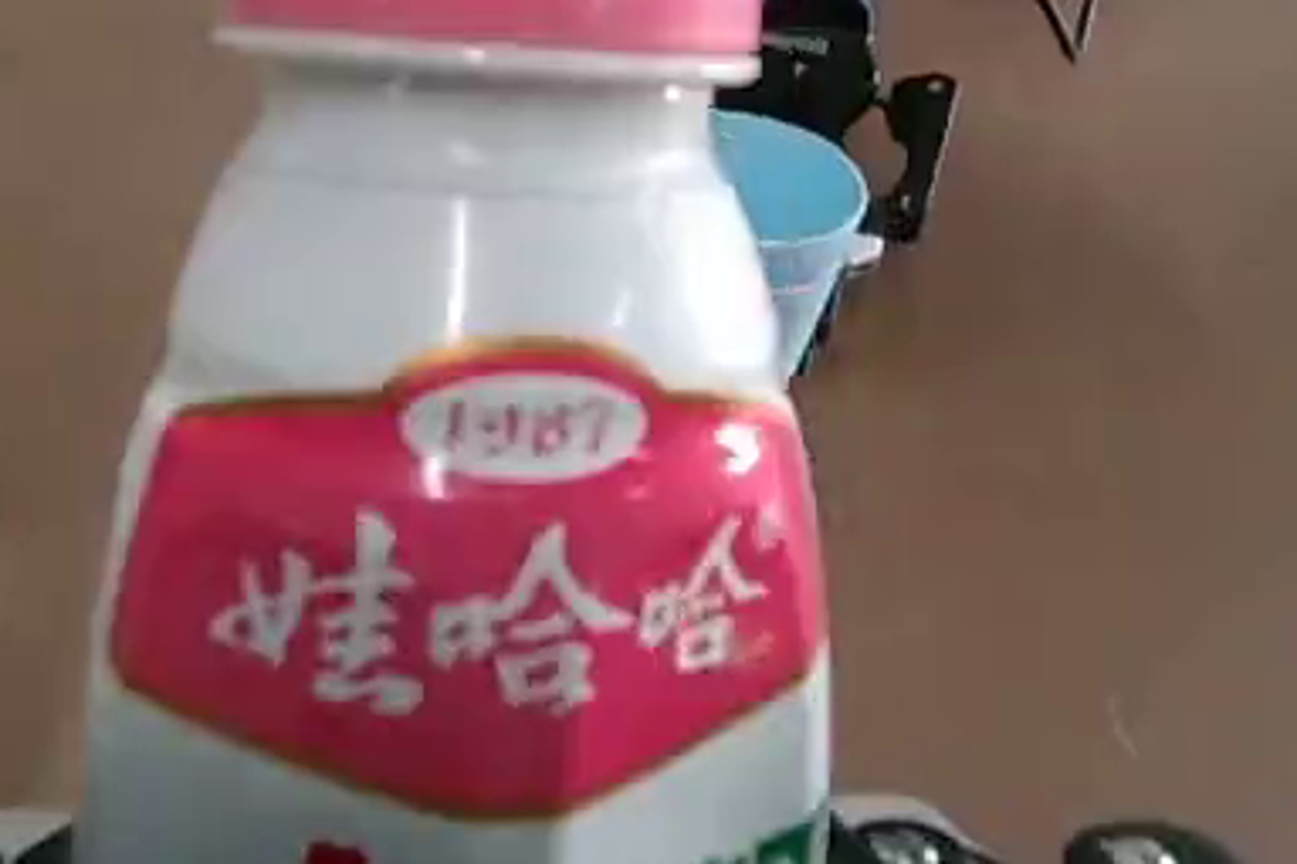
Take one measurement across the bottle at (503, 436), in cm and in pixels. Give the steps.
True size ≈ 4.3 cm
Opposite edges: (141, 426), (801, 446)
Size in the image = √((801 − 141)² + (446 − 426)²) = 660 px
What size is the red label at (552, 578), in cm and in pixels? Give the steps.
True size ≈ 4.5 cm
Opposite edges: (116, 622), (814, 552)
Size in the image = √((814 − 116)² + (622 − 552)²) = 702 px
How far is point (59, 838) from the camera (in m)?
0.109
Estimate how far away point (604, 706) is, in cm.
7.7
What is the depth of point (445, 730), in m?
0.075
